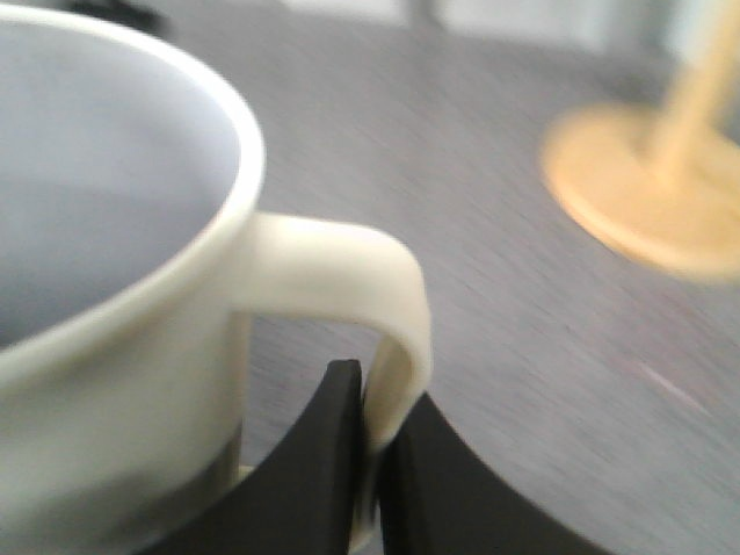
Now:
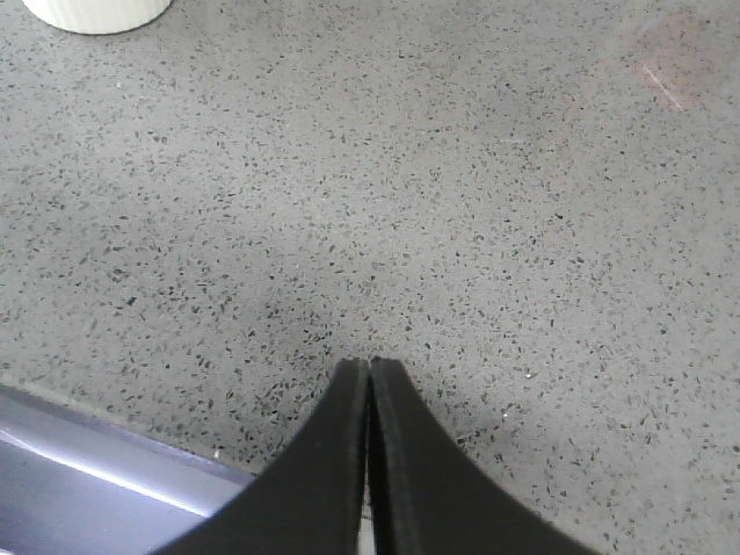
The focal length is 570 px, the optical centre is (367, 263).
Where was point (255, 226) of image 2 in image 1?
out of view
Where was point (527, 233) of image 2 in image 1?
out of view
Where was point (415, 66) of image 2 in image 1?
out of view
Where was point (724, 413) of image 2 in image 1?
out of view
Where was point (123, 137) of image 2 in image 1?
out of view
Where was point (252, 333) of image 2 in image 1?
out of view
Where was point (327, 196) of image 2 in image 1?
out of view
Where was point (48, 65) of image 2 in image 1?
out of view
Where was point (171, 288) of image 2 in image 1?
out of view
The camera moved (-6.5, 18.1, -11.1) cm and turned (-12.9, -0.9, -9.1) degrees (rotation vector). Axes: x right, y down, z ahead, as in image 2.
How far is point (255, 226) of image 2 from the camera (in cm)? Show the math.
Match in image 1: out of view, so can't triangulate
Estimated depth ~ 24.5 cm
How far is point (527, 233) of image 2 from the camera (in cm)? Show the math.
Match in image 1: out of view, so can't triangulate
Estimated depth ~ 26.3 cm
